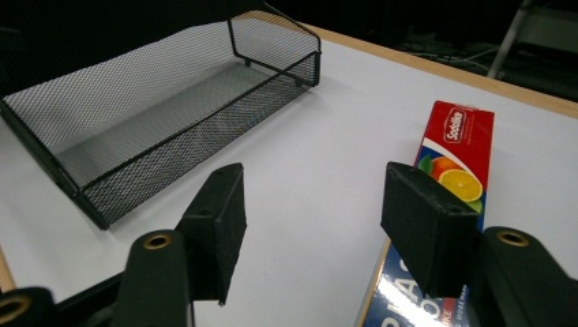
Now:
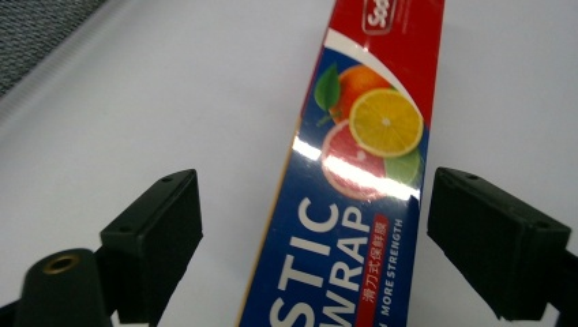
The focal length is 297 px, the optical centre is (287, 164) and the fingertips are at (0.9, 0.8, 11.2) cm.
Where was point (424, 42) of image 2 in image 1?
[481, 150]
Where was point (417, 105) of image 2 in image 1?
[478, 179]
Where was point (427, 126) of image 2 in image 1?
[484, 189]
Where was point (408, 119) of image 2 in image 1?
[473, 185]
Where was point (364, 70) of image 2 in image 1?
[446, 159]
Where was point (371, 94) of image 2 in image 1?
[450, 171]
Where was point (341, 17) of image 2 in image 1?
[431, 132]
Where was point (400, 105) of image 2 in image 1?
[468, 178]
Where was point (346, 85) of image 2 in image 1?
[436, 165]
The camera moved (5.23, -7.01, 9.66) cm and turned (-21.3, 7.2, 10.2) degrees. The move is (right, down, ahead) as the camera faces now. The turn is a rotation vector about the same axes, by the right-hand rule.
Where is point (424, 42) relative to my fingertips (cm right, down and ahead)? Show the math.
Match in image 1: (481, 150)
Lens distortion: small
Without the rotation = (481, 150) rotated by (21.3, -7.2, -10.2) degrees = (434, 4)
Disparity in y = 4 - 42 = -38 px
Pixels from centre = 4 - 164 = -160 px
Depth = (focal length * move down - pixels from centre * move ahead) / disparity = (297 * (-7.01) - (-160) * 9.66) / (-38) = (-2081.97 - (-1545.6)) / (-38) = -536.37 / (-38) = 14.1 cm
Right of the camera = (x - centre x) * depth / focal length = (424 - 287) * 14.1 / 297 = 6.5 cm
Down from the camera = (y - centre y) * depth / focal length = (42 - 164) * 14.1 / 297 = -5.8 cm
From the fingertips = (right, down, depth) - fingertips = (6.5, -5.8, 14.1) - (0.9, 0.8, 11.2) = (5.6, -6.6, 2.9) cm
Is that point where the fingertips would close? no
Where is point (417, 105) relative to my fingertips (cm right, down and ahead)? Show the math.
Match in image 1: (478, 179)
Lens distortion: small
Without the rotation = (478, 179) rotated by (21.3, -7.2, -10.2) degrees = (430, 37)
Disparity in y = 37 - 105 = -68 px
Pixels from centre = 37 - 164 = -127 px
Depth = (focal length * move down - pixels from centre * move ahead) / disparity = (297 * (-7.01) - (-127) * 9.66) / (-68) = (-2081.97 - (-1226.82)) / (-68) = -855.15 / (-68) = 12.6 cm
Right of the camera = (x - centre x) * depth / focal length = (417 - 287) * 12.6 / 297 = 5.5 cm
Down from the camera = (y - centre y) * depth / focal length = (105 - 164) * 12.6 / 297 = -2.5 cm
From the fingertips = (right, down, depth) - fingertips = (5.5, -2.5, 12.6) - (0.9, 0.8, 11.2) = (4.6, -3.3, 1.4) cm
Is that point where the fingertips would close? no
